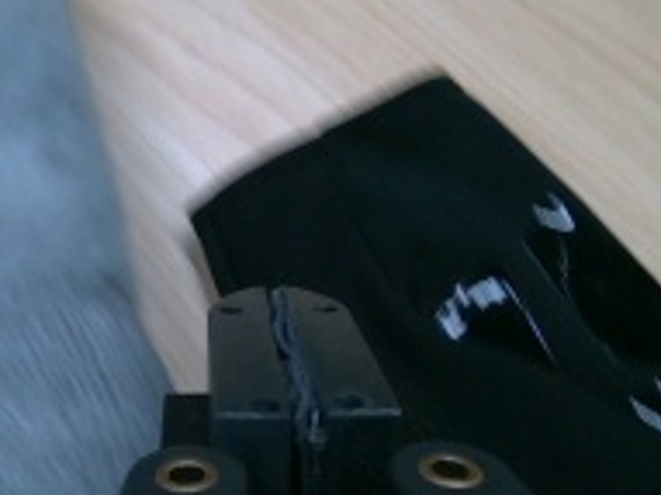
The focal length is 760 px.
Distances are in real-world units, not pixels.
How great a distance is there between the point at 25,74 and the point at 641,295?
0.548ft

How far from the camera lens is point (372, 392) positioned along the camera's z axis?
0.080 metres

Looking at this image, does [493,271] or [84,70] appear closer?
[493,271]

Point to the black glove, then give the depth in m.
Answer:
(586, 403), 0.171 m

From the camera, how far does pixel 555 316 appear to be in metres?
0.183

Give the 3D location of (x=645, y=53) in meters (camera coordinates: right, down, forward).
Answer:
(0.096, -0.060, 0.256)

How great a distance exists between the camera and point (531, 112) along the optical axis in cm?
23.7

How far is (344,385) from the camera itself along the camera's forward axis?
0.082 metres

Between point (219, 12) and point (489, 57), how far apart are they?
85 millimetres

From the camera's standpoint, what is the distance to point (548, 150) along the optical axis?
0.230 m

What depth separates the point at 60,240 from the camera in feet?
0.589

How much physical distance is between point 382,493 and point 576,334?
12.0cm

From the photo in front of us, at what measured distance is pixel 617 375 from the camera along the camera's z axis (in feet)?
0.579

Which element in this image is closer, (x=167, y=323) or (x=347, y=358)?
(x=347, y=358)

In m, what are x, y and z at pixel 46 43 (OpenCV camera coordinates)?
(-0.080, -0.058, 0.205)

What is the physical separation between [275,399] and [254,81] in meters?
0.163

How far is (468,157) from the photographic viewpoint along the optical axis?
20.2 cm

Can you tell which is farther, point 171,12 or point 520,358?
point 171,12
